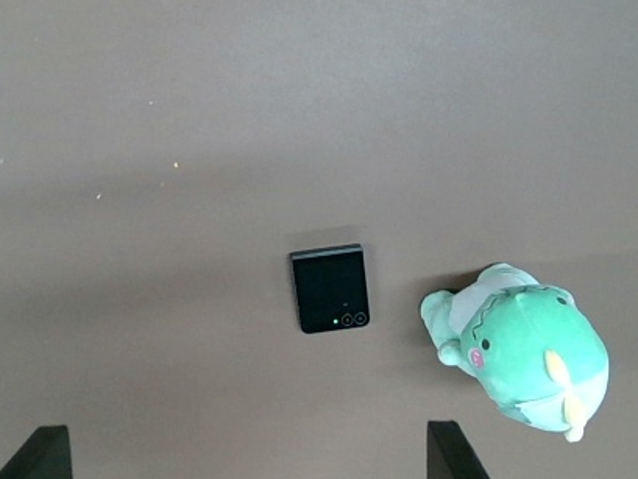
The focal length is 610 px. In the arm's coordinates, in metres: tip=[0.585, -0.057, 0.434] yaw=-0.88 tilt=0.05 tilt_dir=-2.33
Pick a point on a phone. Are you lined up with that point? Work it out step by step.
Phone: pixel (328, 275)
Spot straight below the gripper: (271, 203)
Gap right in the picture ≈ 0.056 m
Gap up in the picture ≈ -0.071 m
Picture right, in the arm's axes = (cos(yaw), sin(yaw)) = (cos(-0.88), sin(-0.88)) = (0.637, -0.771)
Picture up, in the arm's axes = (-sin(yaw), cos(yaw)) = (0.771, 0.637)
Move = gap right × picture right + gap up × picture up = 0.056 × (0.637, -0.771) + (-0.071) × (0.771, 0.637) = (-0.019, -0.088) m
Goal = tip + move = (0.585, -0.057) + (-0.019, -0.088) = (0.566, -0.145) m
Distance to move = √((-0.019)² + (-0.088)²) = 0.090 m
Lined up (within 0.02 m)? 0.090 ≥ 0.02, so no
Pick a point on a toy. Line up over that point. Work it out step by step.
Toy: pixel (515, 333)
Spot straight below the gripper: (271, 203)
Gap right in the picture ≈ 0.183 m
Gap up in the picture ≈ -0.076 m
Picture right, in the arm's axes = (cos(yaw), sin(yaw)) = (cos(-0.88), sin(-0.88)) = (0.637, -0.771)
Picture up, in the arm's axes = (-sin(yaw), cos(yaw)) = (0.771, 0.637)
Move = gap right × picture right + gap up × picture up = 0.183 × (0.637, -0.771) + (-0.076) × (0.771, 0.637) = (0.058, -0.190) m
Goal = tip + move = (0.585, -0.057) + (0.058, -0.190) = (0.643, -0.247) m
Distance to move = √(0.058² + (-0.190)²) = 0.199 m
Lined up to begin with (within 0.02 m)? 0.199 ≥ 0.02, so no
